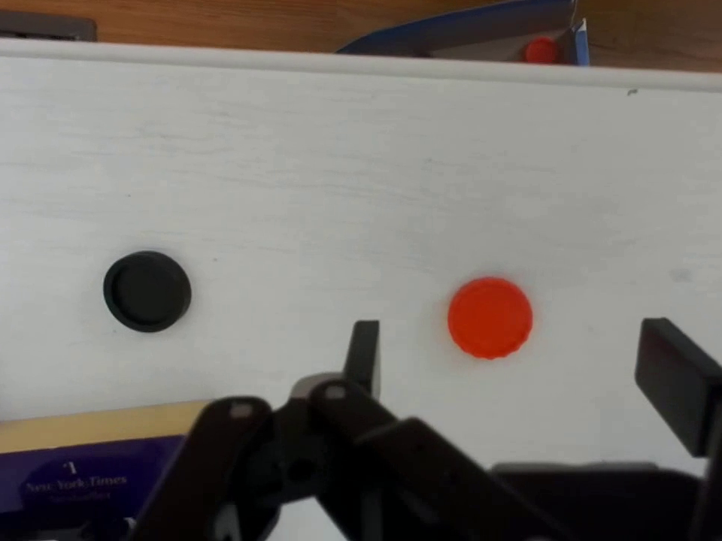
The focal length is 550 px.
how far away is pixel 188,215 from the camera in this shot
Looks like 0.217 meters.
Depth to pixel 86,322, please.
I'd estimate 0.235 meters.
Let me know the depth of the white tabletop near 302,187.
0.208 meters from the camera.
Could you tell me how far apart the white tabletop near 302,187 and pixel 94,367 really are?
They're about 0.118 meters apart.
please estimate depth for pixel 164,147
Approximately 0.212 meters.
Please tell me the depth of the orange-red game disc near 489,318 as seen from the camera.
Close to 0.206 meters.
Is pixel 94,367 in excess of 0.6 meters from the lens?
No
